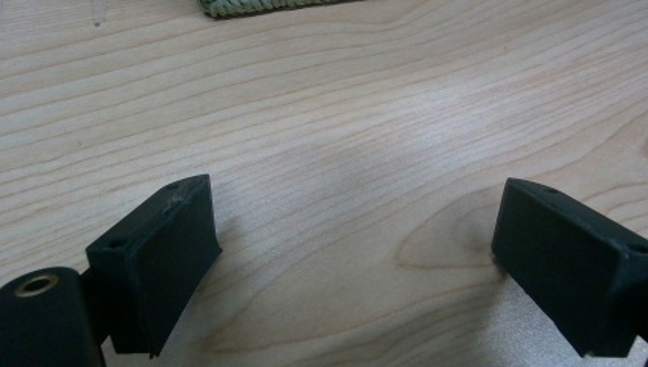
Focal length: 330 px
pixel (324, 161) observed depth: 4.5 in
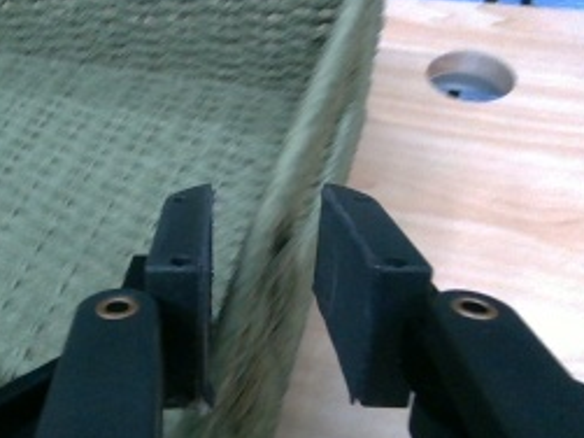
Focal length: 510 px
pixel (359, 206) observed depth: 3.8 in
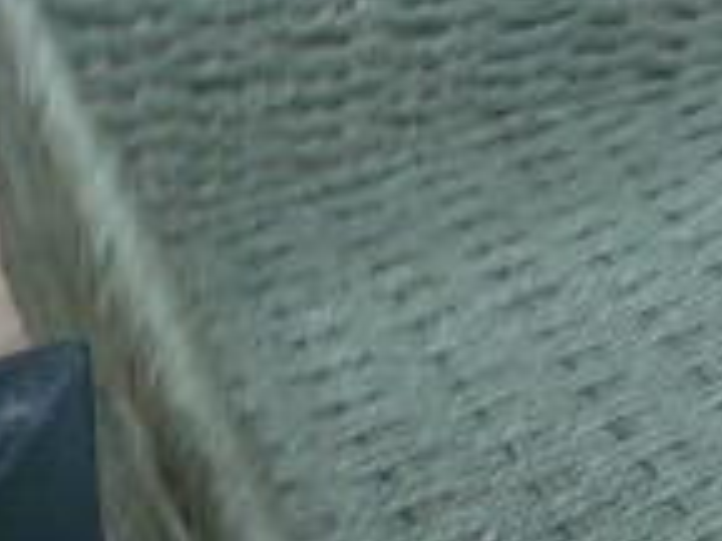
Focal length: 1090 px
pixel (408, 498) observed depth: 8.8 in
